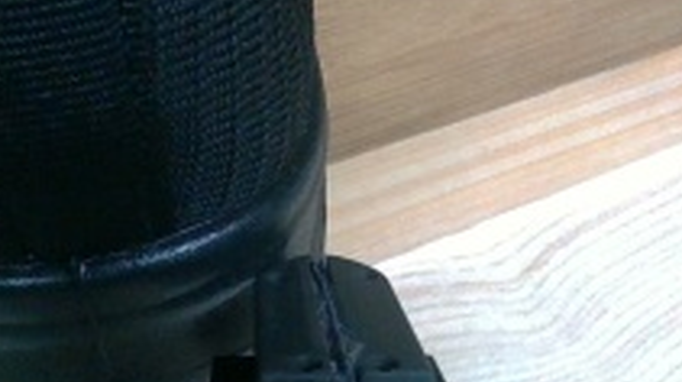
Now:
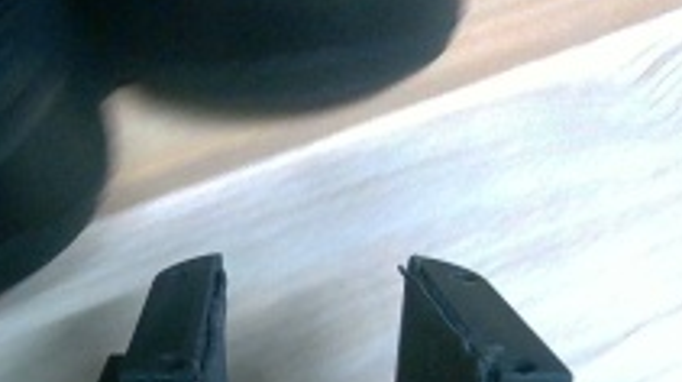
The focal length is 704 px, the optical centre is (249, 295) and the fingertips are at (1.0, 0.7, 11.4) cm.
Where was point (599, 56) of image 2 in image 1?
[478, 245]
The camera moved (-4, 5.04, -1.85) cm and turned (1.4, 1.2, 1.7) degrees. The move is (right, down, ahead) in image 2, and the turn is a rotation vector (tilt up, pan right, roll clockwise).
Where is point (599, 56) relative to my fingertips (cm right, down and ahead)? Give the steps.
In image 1: (478, 245)
Lens distortion: small
With the camera's turn undone = (478, 245) rotated by (-1.4, -1.2, -1.7) degrees = (460, 256)
Shift in y = 256 - 56 = 200 px
Pixels from centre = 256 - 295 = -39 px
Depth = (focal length × move down - pixels from centre × move ahead) / shift = (704 × 5.04 - (-39) × (-1.85)) / 200 = (3548.16 - 72.15) / 200 = 3476.01 / 200 = 17.4 cm
Right of the camera = (x - centre x) × depth / focal length = (599 - 249) × 17.4 / 704 = 8.7 cm
Down from the camera = (y - centre y) × depth / focal length = (56 - 295) × 17.4 / 704 = -5.9 cm
Offset = (right, down, depth) - fingertips = (8.7, -5.9, 17.4) - (1.0, 0.7, 11.4) = (7.7, -6.6, 6.0) cm
If I closed now, would that point be between the fingertips? no
